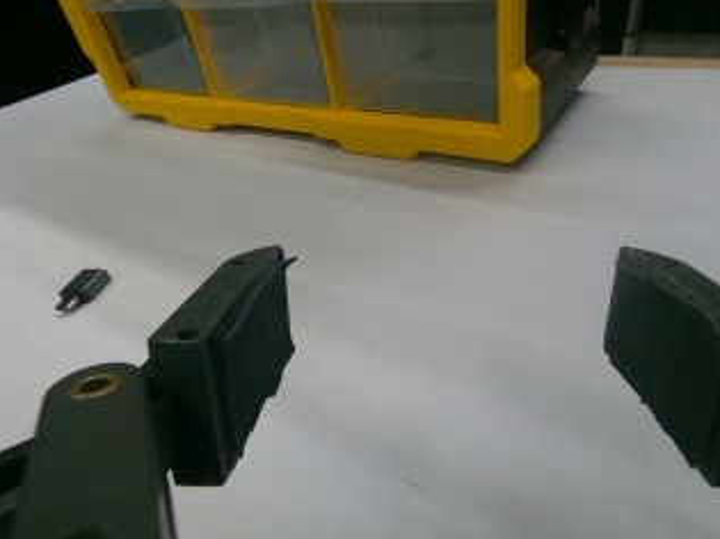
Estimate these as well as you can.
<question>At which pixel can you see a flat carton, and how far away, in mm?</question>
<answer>No flat carton in view.</answer>
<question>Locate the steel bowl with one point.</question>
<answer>Steel bowl not found.</answer>
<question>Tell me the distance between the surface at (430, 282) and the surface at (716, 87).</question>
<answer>279mm.</answer>
